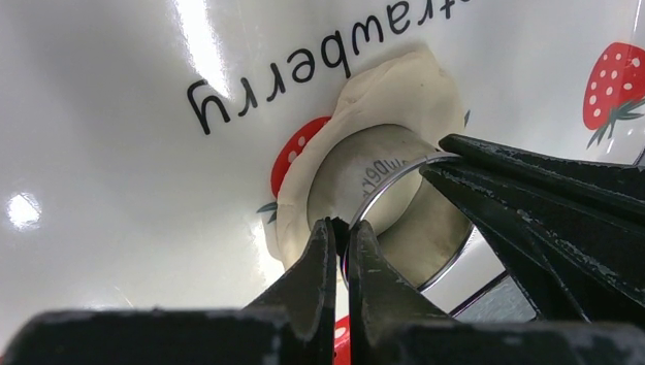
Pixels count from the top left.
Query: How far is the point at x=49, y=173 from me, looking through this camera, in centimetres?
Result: It's about 11.8 centimetres away.
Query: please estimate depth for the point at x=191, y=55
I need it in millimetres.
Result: Around 120 millimetres.
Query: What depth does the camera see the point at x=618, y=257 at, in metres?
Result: It's about 0.106 metres away.
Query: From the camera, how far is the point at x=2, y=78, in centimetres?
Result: 10.4 centimetres or so.
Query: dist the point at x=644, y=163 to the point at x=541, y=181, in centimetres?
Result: Straight line: 24.6 centimetres.
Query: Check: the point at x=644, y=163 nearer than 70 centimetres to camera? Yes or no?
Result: yes
